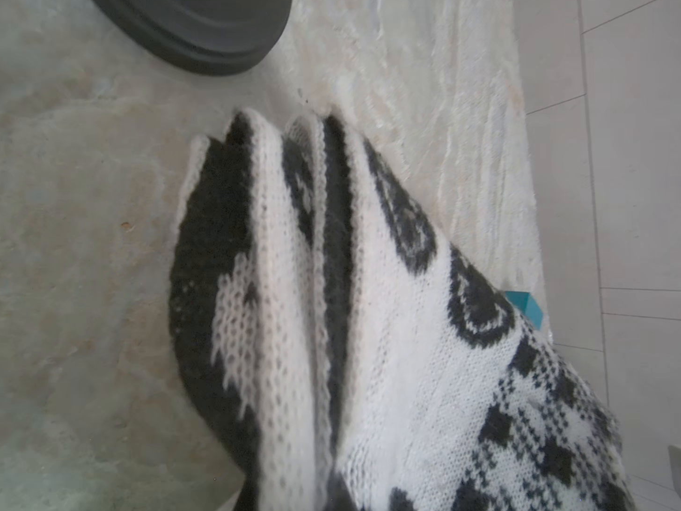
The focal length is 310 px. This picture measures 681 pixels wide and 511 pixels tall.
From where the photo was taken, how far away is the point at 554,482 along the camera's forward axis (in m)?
0.197

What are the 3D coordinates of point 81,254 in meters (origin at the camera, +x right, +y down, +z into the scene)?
(-0.106, 0.000, 0.116)

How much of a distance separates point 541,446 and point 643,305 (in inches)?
15.83

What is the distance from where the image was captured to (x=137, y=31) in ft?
0.414

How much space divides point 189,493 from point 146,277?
103mm

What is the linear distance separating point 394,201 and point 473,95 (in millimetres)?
283

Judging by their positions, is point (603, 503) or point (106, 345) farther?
point (603, 503)

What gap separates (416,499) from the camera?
0.161 metres

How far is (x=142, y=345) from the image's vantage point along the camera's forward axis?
13.1 cm

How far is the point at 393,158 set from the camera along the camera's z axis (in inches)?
9.86

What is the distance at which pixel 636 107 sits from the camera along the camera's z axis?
41.4 centimetres

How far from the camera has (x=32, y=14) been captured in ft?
0.350

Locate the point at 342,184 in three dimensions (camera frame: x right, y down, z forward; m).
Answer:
(0.000, -0.018, 0.087)

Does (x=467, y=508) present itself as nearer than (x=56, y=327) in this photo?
No

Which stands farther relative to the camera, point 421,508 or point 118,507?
point 421,508

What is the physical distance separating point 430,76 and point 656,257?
1.276 ft

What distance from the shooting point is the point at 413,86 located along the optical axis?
26.7 cm

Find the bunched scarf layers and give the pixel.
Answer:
(396, 343)
